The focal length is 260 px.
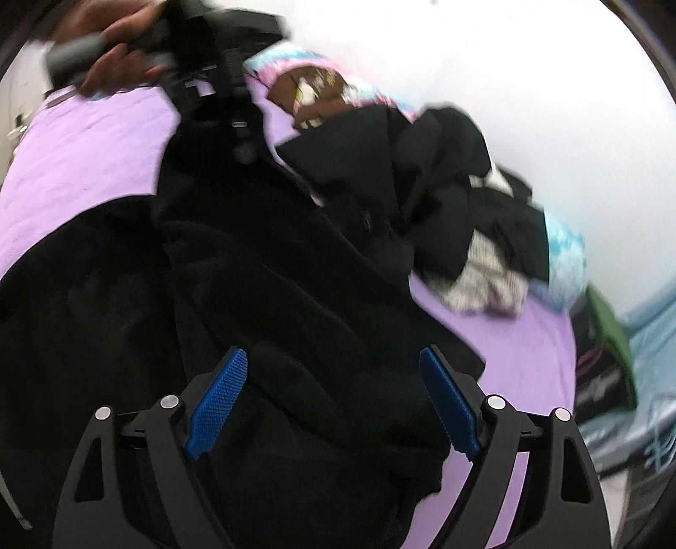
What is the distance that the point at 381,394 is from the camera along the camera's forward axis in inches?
10.23

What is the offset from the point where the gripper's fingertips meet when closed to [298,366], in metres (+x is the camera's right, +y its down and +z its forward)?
(-0.036, 0.042, 0.112)

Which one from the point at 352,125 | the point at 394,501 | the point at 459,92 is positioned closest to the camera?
the point at 394,501

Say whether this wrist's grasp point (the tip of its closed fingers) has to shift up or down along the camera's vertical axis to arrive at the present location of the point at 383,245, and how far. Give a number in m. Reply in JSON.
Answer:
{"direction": "up", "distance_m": 0.096}

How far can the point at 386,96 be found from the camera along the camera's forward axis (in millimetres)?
910

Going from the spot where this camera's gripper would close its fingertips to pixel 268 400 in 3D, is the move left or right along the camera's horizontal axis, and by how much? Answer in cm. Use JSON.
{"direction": "left", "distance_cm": 6.3}

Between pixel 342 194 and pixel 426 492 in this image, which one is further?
pixel 342 194

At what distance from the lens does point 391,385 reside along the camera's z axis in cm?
26.7

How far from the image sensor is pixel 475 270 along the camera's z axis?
437mm

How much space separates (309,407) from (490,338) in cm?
37.1

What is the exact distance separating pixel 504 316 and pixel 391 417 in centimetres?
40.1

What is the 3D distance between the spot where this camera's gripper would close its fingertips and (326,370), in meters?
0.14

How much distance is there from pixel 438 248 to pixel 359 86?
2.958 ft

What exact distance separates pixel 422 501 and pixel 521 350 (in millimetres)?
378

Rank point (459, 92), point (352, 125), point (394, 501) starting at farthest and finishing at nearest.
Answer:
point (459, 92) > point (352, 125) > point (394, 501)

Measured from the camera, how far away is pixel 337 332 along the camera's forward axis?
0.27 meters

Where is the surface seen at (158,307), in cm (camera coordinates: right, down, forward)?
(-18.1, 2.4, 22.3)

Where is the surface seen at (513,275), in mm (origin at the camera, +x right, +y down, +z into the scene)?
(336, -17, 413)

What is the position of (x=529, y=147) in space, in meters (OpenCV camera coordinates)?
(0.789, -0.557, 0.733)

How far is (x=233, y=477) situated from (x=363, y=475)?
0.12 m

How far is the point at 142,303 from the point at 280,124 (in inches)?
26.13

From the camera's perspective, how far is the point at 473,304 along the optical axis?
44.4cm

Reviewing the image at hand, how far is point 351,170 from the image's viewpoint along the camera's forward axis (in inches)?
16.70

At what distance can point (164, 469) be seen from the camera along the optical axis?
0.132 feet

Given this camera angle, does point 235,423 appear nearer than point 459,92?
Yes

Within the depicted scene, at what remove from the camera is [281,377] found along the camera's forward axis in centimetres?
22.9
